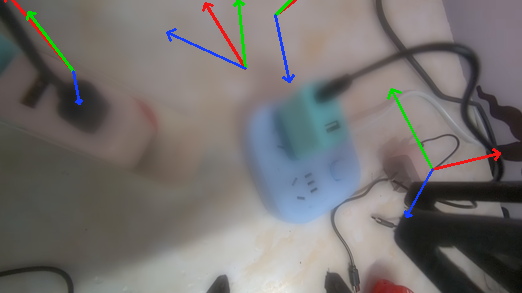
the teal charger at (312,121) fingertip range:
9 cm
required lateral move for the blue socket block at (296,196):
right
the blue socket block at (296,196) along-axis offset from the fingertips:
8 cm
